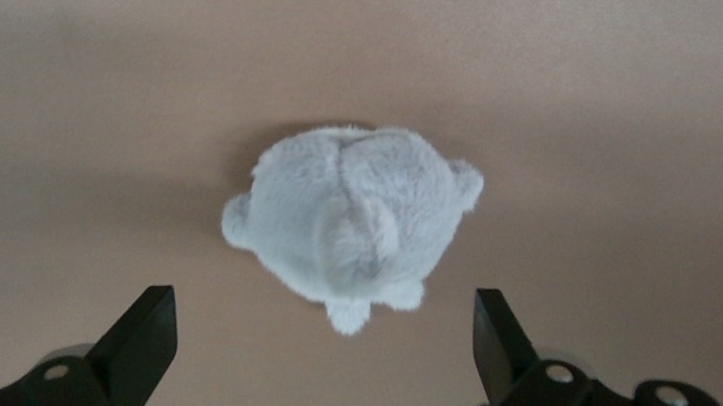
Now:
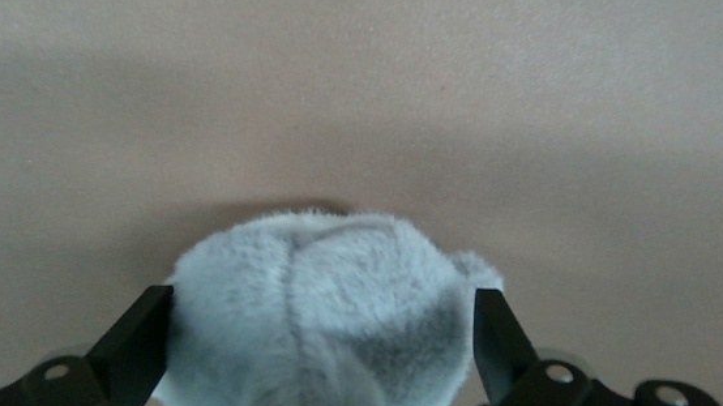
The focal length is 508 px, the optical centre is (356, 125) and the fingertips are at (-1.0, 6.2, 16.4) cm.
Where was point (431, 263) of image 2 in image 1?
[432, 159]
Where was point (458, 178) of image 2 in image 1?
[456, 107]
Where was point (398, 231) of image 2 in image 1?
[411, 138]
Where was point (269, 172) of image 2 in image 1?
[319, 99]
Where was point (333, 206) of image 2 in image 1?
[365, 123]
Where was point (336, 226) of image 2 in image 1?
[368, 135]
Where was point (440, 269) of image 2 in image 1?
[438, 164]
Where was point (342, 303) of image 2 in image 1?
[374, 176]
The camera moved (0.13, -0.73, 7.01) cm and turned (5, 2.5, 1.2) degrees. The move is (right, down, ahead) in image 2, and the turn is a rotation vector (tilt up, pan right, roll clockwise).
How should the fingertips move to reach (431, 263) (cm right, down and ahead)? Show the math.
In image 1: (432, 159)
Lens distortion: small
Without the rotation = (432, 159) rotated by (-5, -2.5, -1.2) degrees = (411, 202)
Disparity in y = 202 - 263 = -61 px
Pixels from centre = 202 - 125 = 77 px
Depth = (focal length × move down - pixels from centre × move ahead) / disparity = (508 × (-0.73) - 77 × 7.01) / (-61) = (-370.84 - 539.77) / (-61) = -910.61 / (-61) = 14.9 cm
Right of the camera = (x - centre x) × depth / focal length = (431 - 356) × 14.9 / 508 = 2.2 cm
Down from the camera = (y - centre y) × depth / focal length = (263 - 125) × 14.9 / 508 = 4.0 cm
From the fingertips = (right, down, depth) - fingertips = (2.2, 4.0, 14.9) - (-1.0, 6.2, 16.4) = (3.2, -2.2, -1.5) cm
If I closed now, would that point be between the fingertips? no
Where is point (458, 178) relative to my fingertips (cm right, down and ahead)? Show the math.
In image 1: (456, 107)
Lens distortion: small
Without the rotation = (456, 107) rotated by (-5, -2.5, -1.2) degrees = (433, 149)
Disparity in y = 149 - 178 = -29 px
Pixels from centre = 149 - 125 = 24 px
Depth = (focal length × move down - pixels from centre × move ahead) / disparity = (508 × (-0.73) - 24 × 7.01) / (-29) = (-370.84 - 168.24) / (-29) = -539.08 / (-29) = 18.6 cm
Right of the camera = (x - centre x) × depth / focal length = (458 - 356) × 18.6 / 508 = 3.7 cm
Down from the camera = (y - centre y) × depth / focal length = (178 - 125) × 18.6 / 508 = 1.9 cm
From the fingertips = (right, down, depth) - fingertips = (3.7, 1.9, 18.6) - (-1.0, 6.2, 16.4) = (4.7, -4.3, 2.2) cm
If I closed now, would that point be between the fingertips? no
